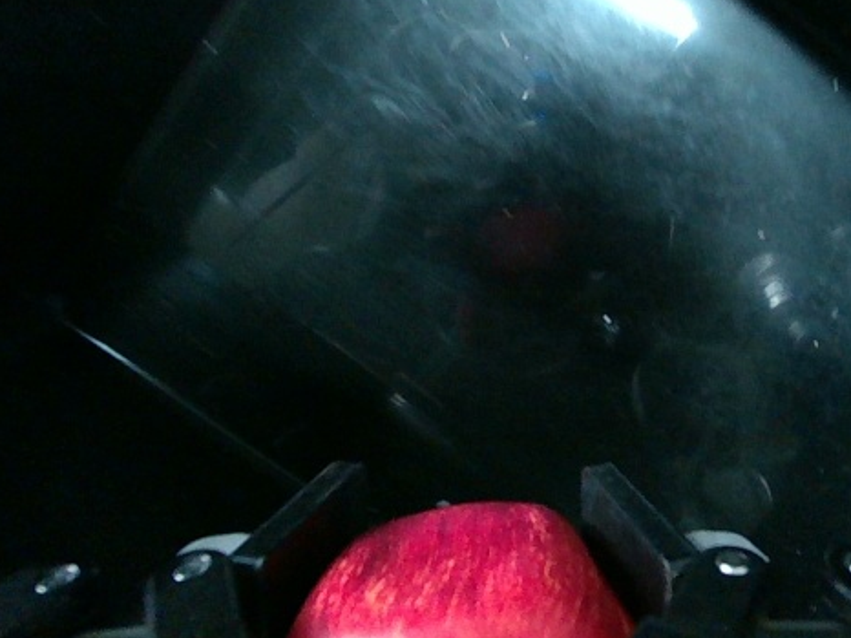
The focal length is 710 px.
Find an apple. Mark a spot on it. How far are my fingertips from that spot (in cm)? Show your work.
Where the fingertips would meet: pixel (478, 487), depth ~ 16.4 cm
Apple: pixel (486, 576), depth ~ 10.5 cm
Ahead = object depth - fingertip depth = 10.5 - 16.4 = -5.9 cm
Right of the fingertips ~ 0.5 cm
Down from the fingertips ~ -0.9 cm
Distance = sqrt(ahead**2 + right**2 + down**2) = sqrt((-5.9)**2 + 0.5**2 + (-0.9)**2) = 6.0 cm
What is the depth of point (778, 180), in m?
0.213
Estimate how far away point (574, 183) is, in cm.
21.6
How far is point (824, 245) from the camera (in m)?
0.218
